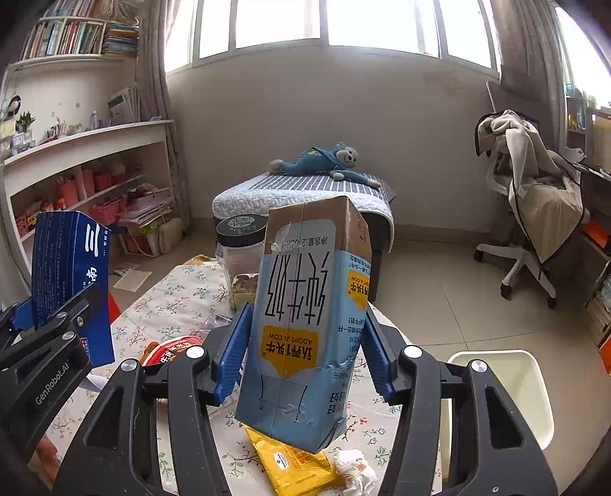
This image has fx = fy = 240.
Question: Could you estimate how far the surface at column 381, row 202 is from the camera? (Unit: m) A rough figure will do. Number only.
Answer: 0.65

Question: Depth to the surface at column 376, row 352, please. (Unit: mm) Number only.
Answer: 84

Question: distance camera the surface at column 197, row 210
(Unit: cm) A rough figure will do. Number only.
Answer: 138

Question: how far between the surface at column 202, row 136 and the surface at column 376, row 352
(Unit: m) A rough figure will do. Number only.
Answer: 1.41

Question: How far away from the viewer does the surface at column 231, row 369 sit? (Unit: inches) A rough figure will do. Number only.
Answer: 3

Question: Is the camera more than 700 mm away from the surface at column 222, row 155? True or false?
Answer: true

